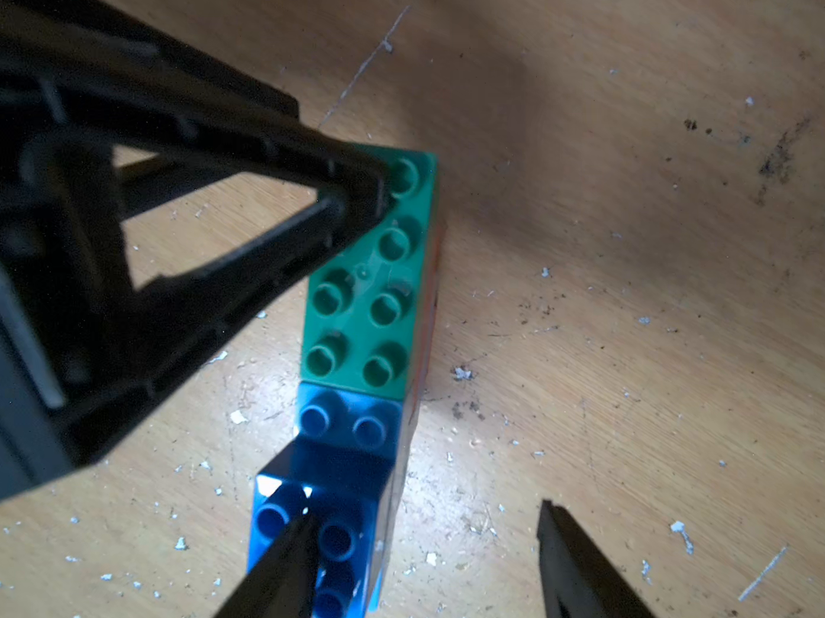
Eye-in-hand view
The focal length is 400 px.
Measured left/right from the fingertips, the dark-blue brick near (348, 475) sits 18 mm to the left.
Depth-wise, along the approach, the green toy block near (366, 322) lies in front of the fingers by 33 mm.
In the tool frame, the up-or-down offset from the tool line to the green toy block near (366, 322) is 35 mm up.
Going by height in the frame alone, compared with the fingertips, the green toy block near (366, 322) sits higher.
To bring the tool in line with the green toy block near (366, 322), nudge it left.
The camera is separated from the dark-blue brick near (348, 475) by 100 mm.
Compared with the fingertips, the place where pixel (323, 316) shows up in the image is higher.
